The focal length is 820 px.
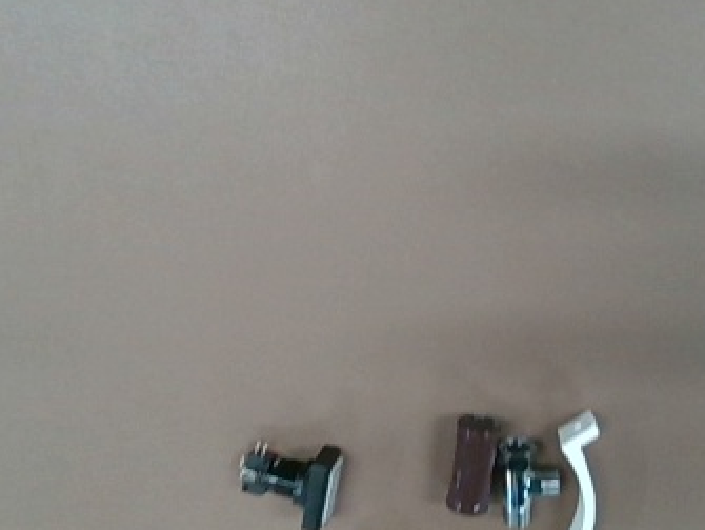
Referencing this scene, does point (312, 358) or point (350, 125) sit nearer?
point (350, 125)

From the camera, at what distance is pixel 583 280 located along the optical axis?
1.644 ft

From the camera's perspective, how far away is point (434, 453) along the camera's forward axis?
21.01 inches

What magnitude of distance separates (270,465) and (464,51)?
11.19 inches

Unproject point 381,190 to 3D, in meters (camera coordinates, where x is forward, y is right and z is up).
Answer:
(0.499, 0.018, 0.044)

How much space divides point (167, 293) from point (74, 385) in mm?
93

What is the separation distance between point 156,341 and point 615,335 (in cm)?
29.3

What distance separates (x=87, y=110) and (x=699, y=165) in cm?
36.3

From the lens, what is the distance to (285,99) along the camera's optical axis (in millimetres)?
491

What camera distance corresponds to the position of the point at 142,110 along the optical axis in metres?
0.499

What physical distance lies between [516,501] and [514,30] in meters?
0.291

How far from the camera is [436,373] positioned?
1.709 ft

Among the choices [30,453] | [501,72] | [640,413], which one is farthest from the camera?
[30,453]

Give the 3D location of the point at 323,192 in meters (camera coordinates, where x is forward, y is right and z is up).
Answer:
(0.501, -0.017, 0.043)

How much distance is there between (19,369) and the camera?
1.775 feet

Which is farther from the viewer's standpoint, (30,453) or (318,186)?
(30,453)

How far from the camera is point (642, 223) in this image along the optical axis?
491mm

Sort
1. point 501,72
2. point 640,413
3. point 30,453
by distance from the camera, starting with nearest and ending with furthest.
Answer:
point 501,72
point 640,413
point 30,453

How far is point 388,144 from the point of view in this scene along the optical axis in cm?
49.2

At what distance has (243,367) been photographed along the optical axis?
20.86 inches

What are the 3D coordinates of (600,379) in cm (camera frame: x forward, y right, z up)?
(51.4, 16.0, -7.4)

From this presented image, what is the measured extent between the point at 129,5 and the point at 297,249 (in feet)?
0.548

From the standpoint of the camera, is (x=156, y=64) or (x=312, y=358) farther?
(x=312, y=358)
